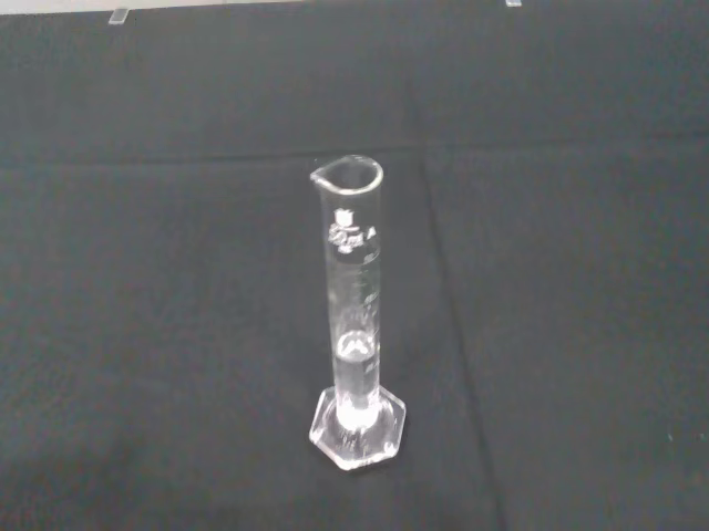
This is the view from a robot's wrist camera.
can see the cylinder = YES
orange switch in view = NO
